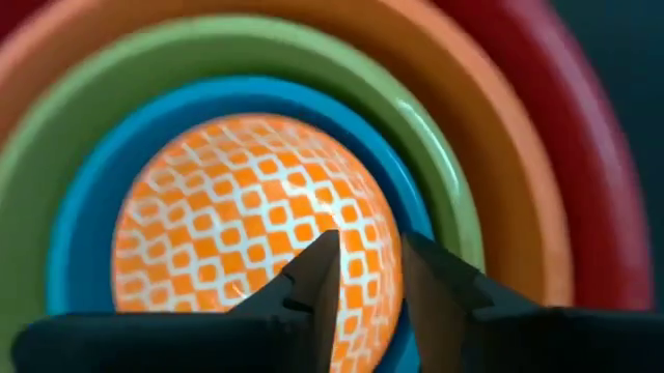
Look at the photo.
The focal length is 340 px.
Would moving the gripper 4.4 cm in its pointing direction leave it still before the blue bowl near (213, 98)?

yes

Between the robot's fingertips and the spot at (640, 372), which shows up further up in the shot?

the robot's fingertips

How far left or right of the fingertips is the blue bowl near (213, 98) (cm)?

left by 6.4

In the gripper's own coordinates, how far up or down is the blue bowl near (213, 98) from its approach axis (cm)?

up by 4.0

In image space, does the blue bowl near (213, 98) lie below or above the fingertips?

above

